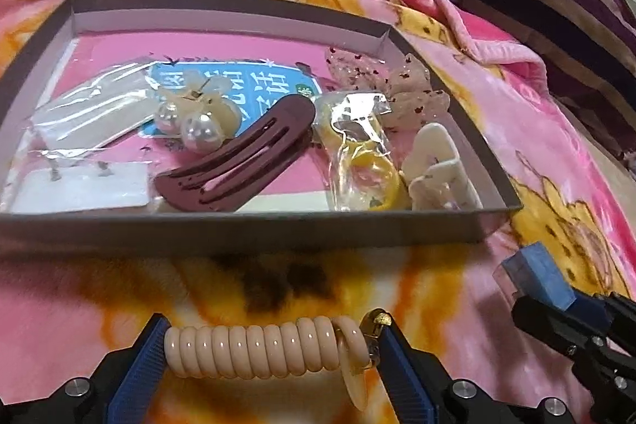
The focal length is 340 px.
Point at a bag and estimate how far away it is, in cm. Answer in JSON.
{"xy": [367, 169], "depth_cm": 17.9}
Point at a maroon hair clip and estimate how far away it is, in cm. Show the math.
Location: (236, 156)
Opposite edges: (230, 139), (262, 191)
Size in pixels = √((262 - 230)² + (191 - 139)²) = 61 px
Physical size ≈ 3.2 cm
Depth = focal length × physical size / size in pixels = 340 × 3.2 / 61 = 17.8 cm
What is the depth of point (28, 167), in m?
0.149
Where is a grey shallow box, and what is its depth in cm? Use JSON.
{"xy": [213, 231], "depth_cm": 12.5}
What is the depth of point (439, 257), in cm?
17.9
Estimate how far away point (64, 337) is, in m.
0.116
